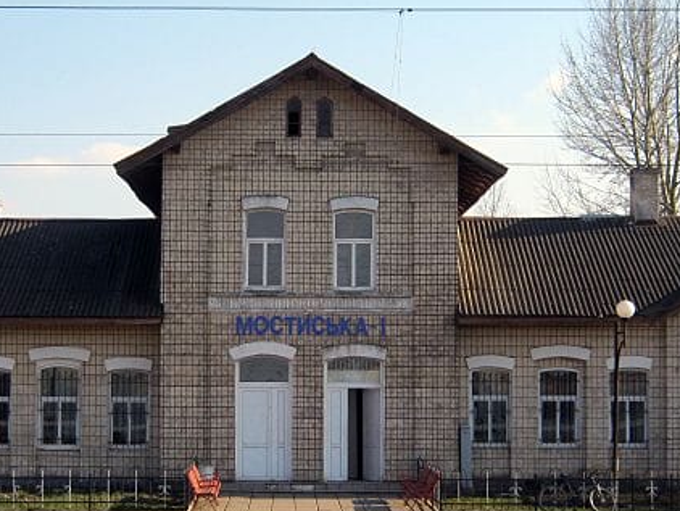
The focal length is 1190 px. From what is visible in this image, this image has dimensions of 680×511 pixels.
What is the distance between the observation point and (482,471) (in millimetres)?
24946

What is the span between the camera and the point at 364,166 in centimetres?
2495

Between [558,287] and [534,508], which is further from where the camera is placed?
[558,287]

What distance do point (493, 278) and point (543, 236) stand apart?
2582 mm

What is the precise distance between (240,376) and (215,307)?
5.02ft

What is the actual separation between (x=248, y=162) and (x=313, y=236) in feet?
6.72

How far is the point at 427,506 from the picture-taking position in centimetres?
2155

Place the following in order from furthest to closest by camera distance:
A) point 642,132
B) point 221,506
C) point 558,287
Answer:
point 642,132
point 558,287
point 221,506

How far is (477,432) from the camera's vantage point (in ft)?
82.5

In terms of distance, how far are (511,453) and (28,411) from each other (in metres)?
10.2

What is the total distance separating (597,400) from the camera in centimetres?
2512

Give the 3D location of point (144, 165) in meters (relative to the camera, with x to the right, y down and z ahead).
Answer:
(-4.06, -1.87, 24.66)

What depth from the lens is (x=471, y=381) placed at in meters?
25.2

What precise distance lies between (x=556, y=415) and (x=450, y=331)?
9.90ft

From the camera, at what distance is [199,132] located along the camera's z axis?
2473 centimetres

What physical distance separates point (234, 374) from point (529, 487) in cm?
640

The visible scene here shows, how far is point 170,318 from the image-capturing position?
959 inches

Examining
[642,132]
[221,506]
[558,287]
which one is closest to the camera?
[221,506]

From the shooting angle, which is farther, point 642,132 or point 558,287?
point 642,132

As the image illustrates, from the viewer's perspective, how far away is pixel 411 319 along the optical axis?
24.6 meters

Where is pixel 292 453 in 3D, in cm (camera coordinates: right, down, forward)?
(-98, 407, 2427)

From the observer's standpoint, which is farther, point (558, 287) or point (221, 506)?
point (558, 287)

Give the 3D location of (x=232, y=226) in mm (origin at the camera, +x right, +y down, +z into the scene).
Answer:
(-2224, -599, 24681)
